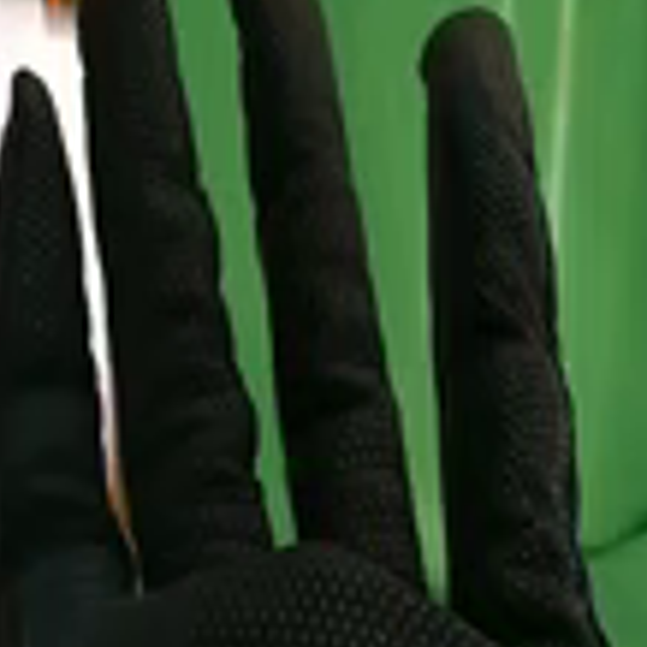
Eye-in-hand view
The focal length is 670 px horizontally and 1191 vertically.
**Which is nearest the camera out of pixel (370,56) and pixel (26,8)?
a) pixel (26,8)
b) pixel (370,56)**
a)

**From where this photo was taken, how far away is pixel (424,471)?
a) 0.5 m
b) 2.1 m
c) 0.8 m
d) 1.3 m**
d)

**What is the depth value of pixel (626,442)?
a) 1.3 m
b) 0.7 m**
a)

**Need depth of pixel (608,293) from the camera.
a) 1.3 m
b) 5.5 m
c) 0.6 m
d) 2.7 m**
a)

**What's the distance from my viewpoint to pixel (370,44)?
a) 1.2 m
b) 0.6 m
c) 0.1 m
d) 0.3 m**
a)

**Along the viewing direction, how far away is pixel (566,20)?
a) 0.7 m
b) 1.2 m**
b)

